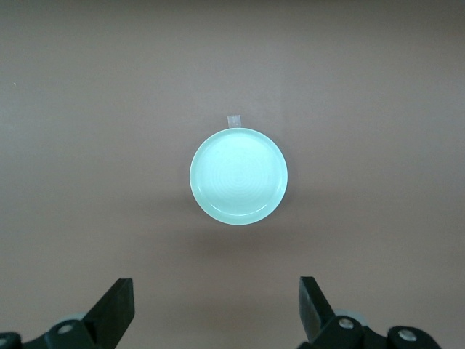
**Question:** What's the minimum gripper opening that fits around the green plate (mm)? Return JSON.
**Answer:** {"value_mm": 185}

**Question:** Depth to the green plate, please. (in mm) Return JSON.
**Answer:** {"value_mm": 543}

